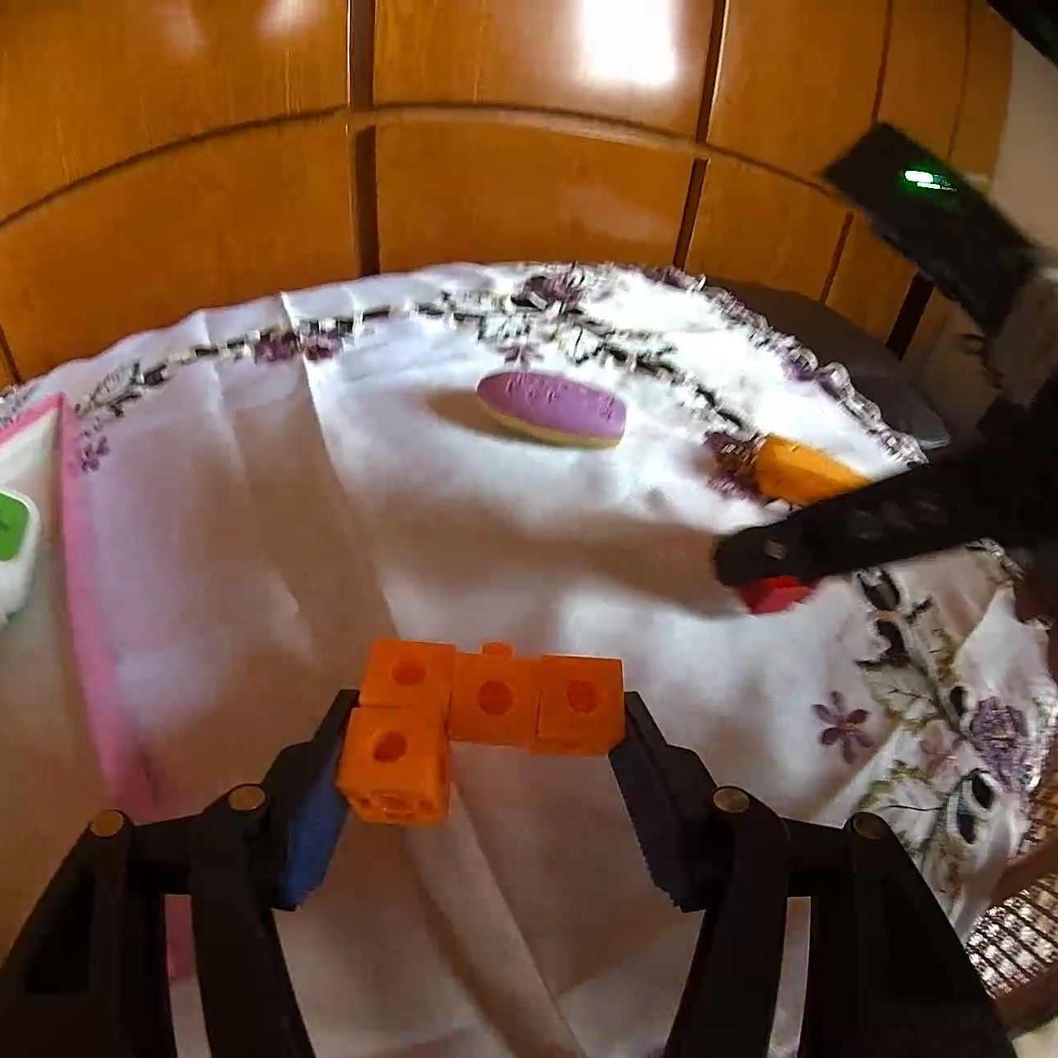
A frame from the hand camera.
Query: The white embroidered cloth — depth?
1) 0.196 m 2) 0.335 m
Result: 1)
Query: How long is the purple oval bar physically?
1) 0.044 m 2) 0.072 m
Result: 2)
